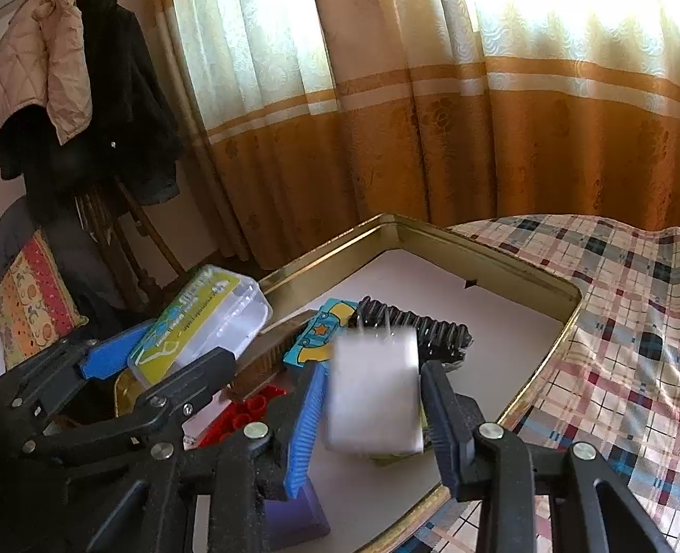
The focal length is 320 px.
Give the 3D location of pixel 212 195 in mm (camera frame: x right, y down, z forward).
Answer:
(-624, -393, 1441)

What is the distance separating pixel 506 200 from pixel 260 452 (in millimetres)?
655

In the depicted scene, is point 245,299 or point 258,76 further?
point 258,76

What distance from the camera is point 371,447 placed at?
0.097 metres

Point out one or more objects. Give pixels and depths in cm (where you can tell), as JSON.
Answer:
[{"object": "white charger block", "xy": [375, 392], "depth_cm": 10.5}, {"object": "checked cloth", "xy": [670, 345]}, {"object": "purple block", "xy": [296, 515], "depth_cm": 12.1}]

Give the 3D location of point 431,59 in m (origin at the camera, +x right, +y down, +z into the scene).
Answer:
(0.175, -0.449, 0.533)

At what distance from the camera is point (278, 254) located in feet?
4.698

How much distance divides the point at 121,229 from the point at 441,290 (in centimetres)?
137.7

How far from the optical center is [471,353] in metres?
0.199

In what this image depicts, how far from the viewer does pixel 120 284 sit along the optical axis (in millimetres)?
1101

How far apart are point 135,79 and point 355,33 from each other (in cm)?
84.9

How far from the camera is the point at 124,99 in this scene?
759 mm

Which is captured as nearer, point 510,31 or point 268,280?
point 268,280

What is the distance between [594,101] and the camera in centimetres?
34.6

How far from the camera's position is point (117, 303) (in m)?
1.054

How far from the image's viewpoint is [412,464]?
0.150m

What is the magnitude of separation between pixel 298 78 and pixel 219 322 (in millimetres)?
878
